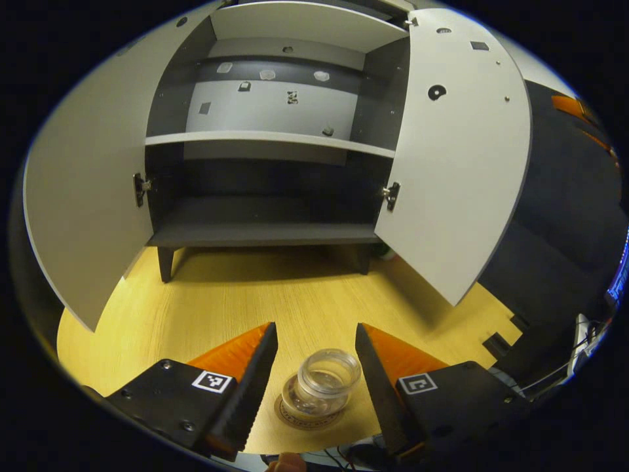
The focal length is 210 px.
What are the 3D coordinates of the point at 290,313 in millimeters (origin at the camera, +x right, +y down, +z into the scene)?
(-44, 157, 353)

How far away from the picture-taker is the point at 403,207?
1.101ft

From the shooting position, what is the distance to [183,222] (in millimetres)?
359

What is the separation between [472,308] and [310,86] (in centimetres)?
81.8

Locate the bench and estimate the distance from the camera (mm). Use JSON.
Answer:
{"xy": [215, 309], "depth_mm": 332}

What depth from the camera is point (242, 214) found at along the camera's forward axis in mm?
425

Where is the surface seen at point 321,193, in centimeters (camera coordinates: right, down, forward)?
(2.1, -14.6, 62.6)

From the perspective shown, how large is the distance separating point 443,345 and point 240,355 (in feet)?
1.249

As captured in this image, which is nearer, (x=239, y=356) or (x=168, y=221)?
(x=239, y=356)

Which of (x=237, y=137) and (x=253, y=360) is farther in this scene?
(x=237, y=137)

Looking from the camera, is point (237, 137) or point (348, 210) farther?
point (348, 210)

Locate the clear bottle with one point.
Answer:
(320, 387)

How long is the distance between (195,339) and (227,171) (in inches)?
18.73

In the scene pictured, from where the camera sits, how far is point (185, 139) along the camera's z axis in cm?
25.0

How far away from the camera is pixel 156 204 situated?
31.4cm

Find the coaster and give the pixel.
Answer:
(291, 419)

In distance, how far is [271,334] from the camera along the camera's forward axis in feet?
0.420

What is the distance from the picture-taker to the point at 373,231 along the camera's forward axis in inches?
16.87

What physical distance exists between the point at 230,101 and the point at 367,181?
18.34 inches

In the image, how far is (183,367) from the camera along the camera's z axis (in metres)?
0.064
